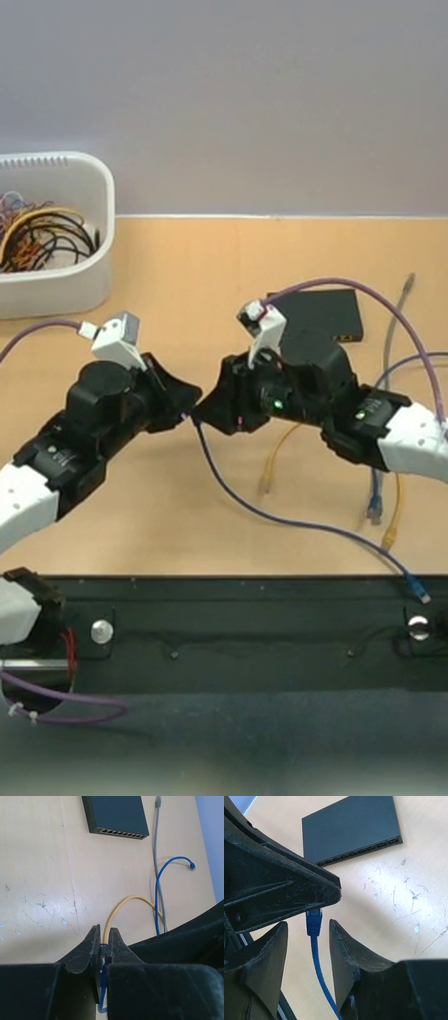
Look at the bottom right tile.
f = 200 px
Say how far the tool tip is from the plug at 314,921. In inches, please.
0.2 in
